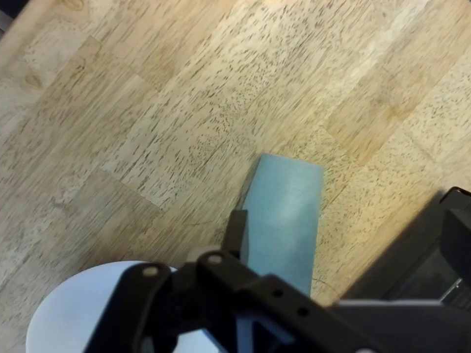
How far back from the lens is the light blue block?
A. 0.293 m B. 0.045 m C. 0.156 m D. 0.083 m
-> A. 0.293 m
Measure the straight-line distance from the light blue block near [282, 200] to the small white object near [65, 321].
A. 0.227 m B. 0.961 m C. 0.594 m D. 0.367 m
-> A. 0.227 m
